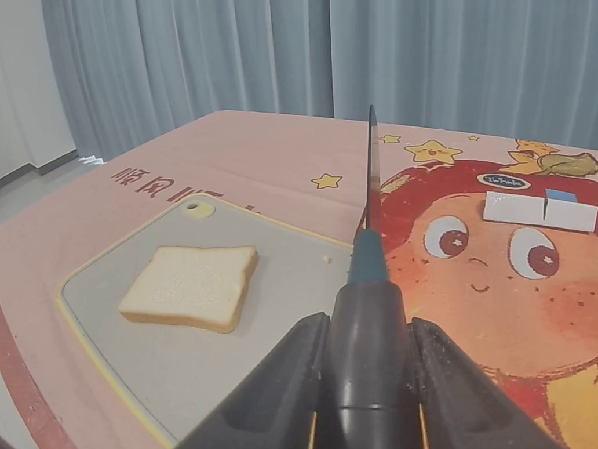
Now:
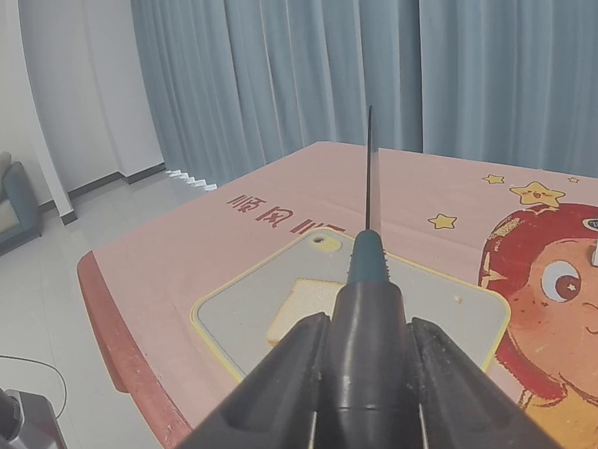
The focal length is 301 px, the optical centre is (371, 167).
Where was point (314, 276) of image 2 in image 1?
[179, 242]
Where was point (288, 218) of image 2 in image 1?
[168, 188]
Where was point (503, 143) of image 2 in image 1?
[414, 111]
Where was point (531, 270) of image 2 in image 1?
[414, 226]
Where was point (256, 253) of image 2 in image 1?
[129, 225]
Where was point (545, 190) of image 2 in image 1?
[441, 148]
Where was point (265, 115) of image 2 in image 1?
[174, 91]
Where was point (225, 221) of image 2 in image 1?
[105, 196]
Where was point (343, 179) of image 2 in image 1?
[233, 145]
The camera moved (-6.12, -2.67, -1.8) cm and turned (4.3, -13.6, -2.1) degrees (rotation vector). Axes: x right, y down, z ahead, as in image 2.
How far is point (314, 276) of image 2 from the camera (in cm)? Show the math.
Same point in image 1: (179, 242)
Lens distortion: too large to triangulate
Depth ≈ 30.2 cm
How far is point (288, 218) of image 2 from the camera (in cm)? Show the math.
Same point in image 1: (168, 188)
Lens distortion: too large to triangulate
Depth ≈ 42.1 cm
